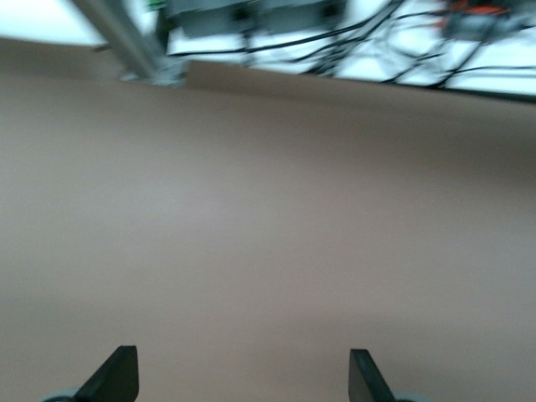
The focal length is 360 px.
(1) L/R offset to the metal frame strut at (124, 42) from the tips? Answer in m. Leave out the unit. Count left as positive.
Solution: 0.156
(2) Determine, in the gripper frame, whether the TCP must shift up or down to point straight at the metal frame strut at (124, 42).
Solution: up
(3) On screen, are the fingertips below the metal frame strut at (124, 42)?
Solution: yes
